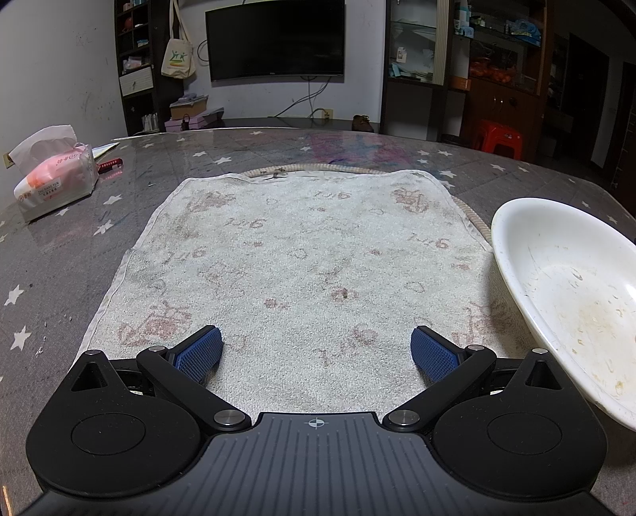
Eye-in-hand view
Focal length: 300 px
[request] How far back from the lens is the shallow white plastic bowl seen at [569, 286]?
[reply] About 17 centimetres.
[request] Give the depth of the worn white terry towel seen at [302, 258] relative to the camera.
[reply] About 21 centimetres.
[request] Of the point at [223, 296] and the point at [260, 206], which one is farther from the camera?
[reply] The point at [260, 206].
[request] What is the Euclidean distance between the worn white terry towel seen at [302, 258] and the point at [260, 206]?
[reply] About 9 centimetres.
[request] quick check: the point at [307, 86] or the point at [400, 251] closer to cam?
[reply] The point at [400, 251].
